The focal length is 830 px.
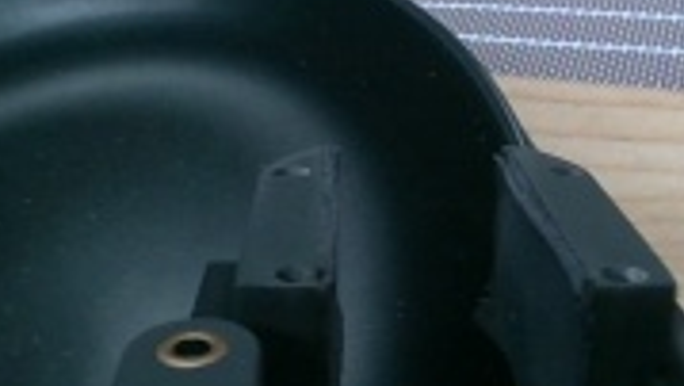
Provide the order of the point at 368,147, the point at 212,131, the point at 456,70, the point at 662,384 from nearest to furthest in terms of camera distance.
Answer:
the point at 662,384
the point at 456,70
the point at 368,147
the point at 212,131

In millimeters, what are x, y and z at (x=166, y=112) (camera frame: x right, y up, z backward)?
(-43, 20, -203)

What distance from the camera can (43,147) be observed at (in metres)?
0.21

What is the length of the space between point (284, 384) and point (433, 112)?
0.09 m

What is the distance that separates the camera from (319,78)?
185 mm

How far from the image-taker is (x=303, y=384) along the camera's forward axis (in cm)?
7.6

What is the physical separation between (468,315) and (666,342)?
0.191 ft

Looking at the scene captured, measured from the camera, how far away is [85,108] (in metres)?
0.21

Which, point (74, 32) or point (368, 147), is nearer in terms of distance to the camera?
point (368, 147)

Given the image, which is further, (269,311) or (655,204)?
(655,204)

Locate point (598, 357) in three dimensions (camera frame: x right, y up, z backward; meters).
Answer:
(0.022, -0.014, -0.073)

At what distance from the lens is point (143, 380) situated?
0.07m

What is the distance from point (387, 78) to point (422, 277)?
4.5 centimetres

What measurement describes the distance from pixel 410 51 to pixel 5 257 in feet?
0.35

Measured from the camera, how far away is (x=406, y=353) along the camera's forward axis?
0.14m

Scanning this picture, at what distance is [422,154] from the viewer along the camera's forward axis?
0.524 feet

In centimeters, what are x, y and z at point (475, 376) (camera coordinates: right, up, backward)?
(1.9, -2.5, -11.6)

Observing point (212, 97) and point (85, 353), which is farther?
point (212, 97)

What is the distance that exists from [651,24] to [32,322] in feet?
0.54

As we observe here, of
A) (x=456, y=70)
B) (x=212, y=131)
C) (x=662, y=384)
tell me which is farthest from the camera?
(x=212, y=131)

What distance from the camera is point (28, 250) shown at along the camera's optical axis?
0.639 ft

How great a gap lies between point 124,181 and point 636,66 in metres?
0.13

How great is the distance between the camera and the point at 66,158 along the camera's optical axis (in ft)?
0.67
